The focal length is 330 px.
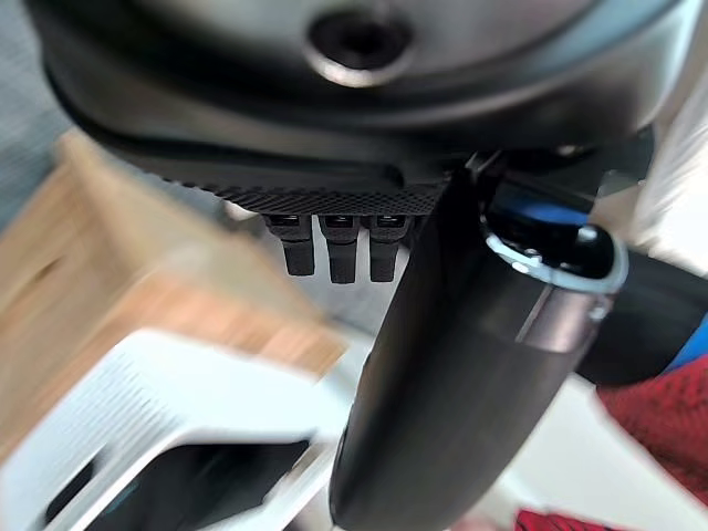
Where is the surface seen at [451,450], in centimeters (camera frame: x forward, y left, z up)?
(7.5, -1.8, -3.9)

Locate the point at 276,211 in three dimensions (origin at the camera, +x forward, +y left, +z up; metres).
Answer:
(0.102, 0.028, 0.020)

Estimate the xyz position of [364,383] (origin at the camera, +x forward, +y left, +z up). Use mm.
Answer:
(85, 1, -27)

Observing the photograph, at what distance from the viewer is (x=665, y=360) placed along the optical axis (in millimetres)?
140

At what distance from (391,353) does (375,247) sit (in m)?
0.102

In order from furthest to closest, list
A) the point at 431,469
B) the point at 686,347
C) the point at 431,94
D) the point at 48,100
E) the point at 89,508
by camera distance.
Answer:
1. the point at 48,100
2. the point at 89,508
3. the point at 686,347
4. the point at 431,469
5. the point at 431,94

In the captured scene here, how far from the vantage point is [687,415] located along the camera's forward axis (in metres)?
0.160

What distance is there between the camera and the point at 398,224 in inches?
5.42

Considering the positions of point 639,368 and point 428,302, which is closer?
point 428,302

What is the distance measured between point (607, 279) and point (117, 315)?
445 mm

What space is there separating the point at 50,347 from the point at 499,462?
527mm

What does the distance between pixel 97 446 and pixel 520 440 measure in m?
0.419

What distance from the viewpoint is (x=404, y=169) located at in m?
0.061

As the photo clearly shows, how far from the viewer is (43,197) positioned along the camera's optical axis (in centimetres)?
50.8

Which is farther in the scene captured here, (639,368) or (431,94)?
(639,368)

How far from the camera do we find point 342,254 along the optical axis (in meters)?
0.185

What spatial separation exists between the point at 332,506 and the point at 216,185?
0.094 metres

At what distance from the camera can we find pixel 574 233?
61 millimetres

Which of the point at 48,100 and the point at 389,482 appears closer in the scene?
the point at 389,482

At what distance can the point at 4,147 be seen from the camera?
0.525 meters

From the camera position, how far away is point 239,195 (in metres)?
0.078

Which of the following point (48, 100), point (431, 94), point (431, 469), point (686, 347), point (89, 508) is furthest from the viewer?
point (48, 100)

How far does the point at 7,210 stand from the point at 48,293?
11.78 inches
